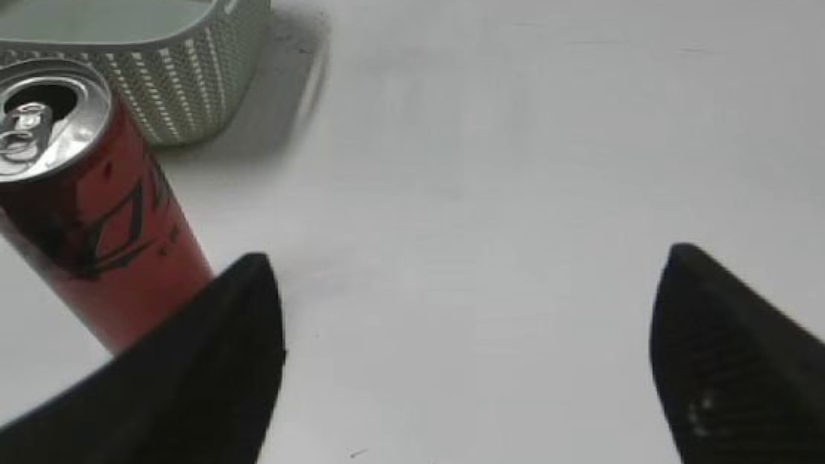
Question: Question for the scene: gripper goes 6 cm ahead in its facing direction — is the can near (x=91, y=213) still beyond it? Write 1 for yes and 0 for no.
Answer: 1

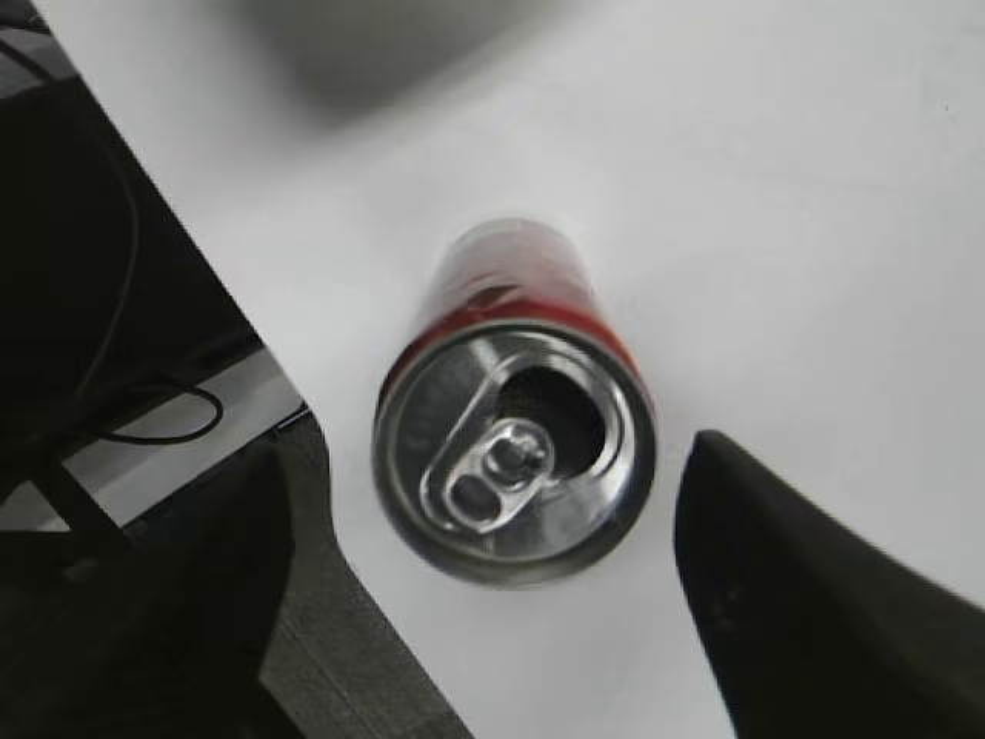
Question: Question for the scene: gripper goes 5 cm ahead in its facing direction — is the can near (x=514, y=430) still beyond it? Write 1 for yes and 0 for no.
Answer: 0

